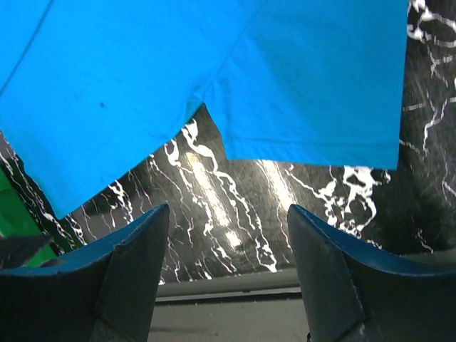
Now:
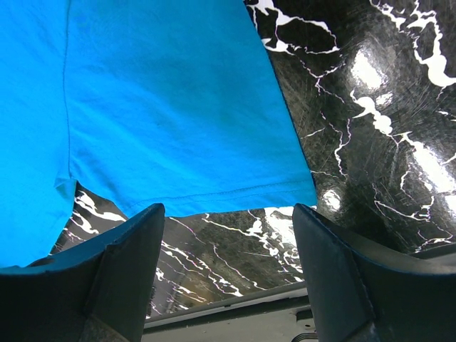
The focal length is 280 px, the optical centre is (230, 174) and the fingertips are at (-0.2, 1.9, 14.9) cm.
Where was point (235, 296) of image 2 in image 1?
[268, 271]
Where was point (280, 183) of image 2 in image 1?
[370, 145]
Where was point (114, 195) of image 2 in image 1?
[226, 125]
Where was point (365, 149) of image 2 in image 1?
[450, 130]
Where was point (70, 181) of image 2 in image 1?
[198, 103]
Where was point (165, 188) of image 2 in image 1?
[271, 129]
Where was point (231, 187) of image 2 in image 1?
[327, 140]
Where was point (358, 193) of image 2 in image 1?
[431, 171]
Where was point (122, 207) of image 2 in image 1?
[225, 140]
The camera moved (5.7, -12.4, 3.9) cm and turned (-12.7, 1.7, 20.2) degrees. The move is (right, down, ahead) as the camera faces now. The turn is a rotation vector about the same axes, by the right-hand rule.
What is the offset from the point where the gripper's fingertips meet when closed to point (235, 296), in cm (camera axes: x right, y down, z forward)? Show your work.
Match in image 1: (268, 271)
Lens distortion: small
With the camera's turn undone = (268, 271) rotated by (12.7, -1.7, -20.2) degrees = (277, 190)
Shift in y = 190 − 296 = -106 px
Pixels from centre = 190 − 174 = 16 px
Depth = (focal length × move down − pixels from centre × move ahead) ÷ shift = (280 × (-12.4) − 16 × 3.9) ÷ (-106) = (-3472 − 62.4) ÷ (-106) = -3534.4 ÷ (-106) = 33.3 cm
Right of the camera ≈ 0.6 cm
Down from the camera ≈ 14.7 cm
From the fingertips = (right, down, depth) − fingertips = (0.6, 14.7, 33.3) − (-0.2, 1.9, 14.9) = (0.8, 12.8, 18.4) cm
Between the fingers? no
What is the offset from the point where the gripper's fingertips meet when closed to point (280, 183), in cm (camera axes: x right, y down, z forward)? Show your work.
Match in image 1: (370, 145)
Lens distortion: small
With the camera's turn undone = (370, 145) rotated by (12.7, -1.7, -20.2) degrees = (338, 33)
Shift in y = 33 − 183 = -150 px
Pixels from centre = 33 − 174 = -141 px
Depth = (focal length × move down − pixels from centre × move ahead) ÷ shift = (280 × (-12.4) − (-141) × 3.9) ÷ (-150) = (-3472 − (-549.9)) ÷ (-150) = -2922.1 ÷ (-150) = 19.5 cm
Right of the camera = (x − centre x) × depth ÷ focal length = (280 − 230) × 19.5 ÷ 280 = 3.5 cm
Down from the camera = (y − centre y) × depth ÷ focal length = (183 − 174) × 19.5 ÷ 280 = 0.6 cm
From the fingertips = (right, down, depth) − fingertips = (3.5, 0.6, 19.5) − (-0.2, 1.9, 14.9) = (3.7, -1.3, 4.6) cm
Between the fingers? no
